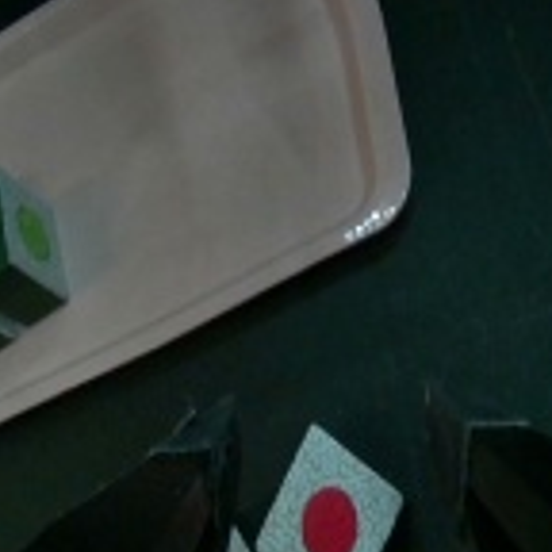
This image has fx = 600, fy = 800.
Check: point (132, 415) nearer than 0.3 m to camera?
Yes
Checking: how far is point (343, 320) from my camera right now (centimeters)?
~22.8 cm
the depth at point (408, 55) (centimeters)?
~25.7 cm
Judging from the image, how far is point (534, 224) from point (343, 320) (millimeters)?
~75 mm
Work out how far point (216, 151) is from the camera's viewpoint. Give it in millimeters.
~269 mm
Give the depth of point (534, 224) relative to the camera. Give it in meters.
~0.218 m
